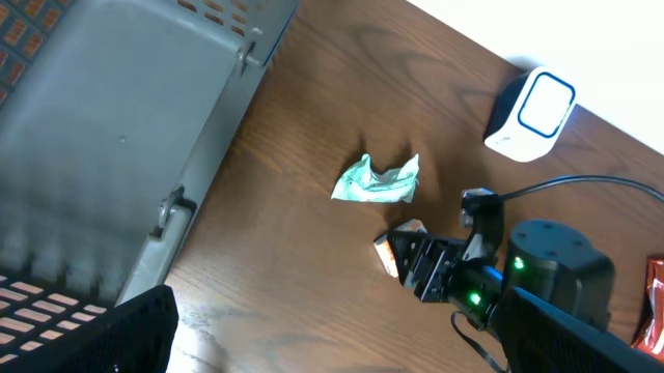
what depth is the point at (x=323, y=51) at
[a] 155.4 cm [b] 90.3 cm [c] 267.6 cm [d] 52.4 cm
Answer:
[d]
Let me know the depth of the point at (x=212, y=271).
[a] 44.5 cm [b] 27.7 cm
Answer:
[a]
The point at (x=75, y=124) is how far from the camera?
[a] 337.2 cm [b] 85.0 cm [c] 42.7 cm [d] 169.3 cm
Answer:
[c]
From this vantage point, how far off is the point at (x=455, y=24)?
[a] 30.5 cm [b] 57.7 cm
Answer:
[b]
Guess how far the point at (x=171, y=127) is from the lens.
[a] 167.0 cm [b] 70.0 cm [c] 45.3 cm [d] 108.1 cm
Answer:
[c]
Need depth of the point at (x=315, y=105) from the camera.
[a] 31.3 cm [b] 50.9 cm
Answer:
[b]
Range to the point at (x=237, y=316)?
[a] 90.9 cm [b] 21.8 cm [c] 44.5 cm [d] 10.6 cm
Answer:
[c]
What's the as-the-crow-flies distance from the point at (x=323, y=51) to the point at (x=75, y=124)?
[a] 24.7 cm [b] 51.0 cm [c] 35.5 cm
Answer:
[c]
